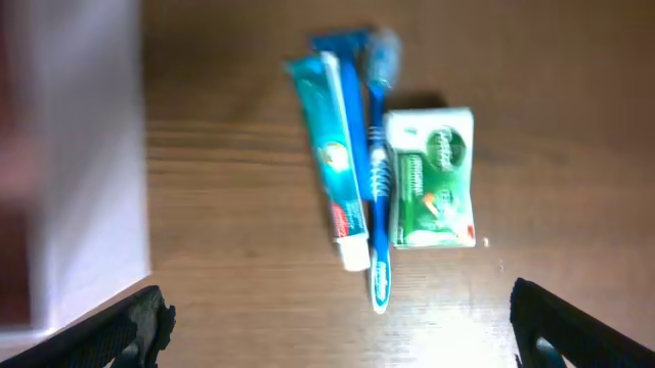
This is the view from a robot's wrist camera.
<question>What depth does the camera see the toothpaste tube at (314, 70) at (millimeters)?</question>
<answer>226 mm.</answer>
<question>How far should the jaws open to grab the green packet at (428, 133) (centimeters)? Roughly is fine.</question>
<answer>5 cm.</answer>
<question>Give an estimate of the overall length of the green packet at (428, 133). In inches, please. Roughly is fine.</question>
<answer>3 in.</answer>
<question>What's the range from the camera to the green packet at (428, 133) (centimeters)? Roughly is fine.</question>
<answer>21 cm.</answer>
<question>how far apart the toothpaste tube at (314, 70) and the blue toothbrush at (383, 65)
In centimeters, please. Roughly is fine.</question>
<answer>5 cm.</answer>
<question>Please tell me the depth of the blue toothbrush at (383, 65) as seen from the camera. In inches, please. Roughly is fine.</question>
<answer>9 in.</answer>
